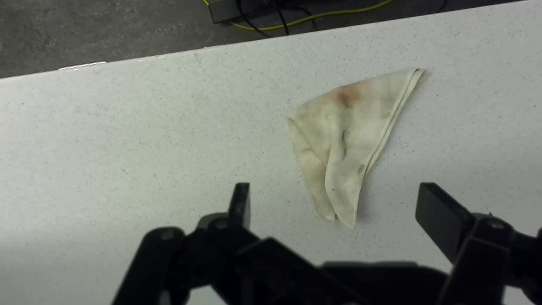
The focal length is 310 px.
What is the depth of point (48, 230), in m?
0.54
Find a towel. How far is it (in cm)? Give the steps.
Pixel: (341, 123)
Edges: (296, 109), (382, 148)
Size in pixels = sqrt((382 - 296)**2 + (148 - 109)**2) = 94 px
True size ~ 14.5 cm
Depth = focal length * true size / size in pixels = 310 * 14.5 / 94 = 47.8 cm
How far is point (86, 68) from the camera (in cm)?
47.0
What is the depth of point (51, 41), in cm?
130.6
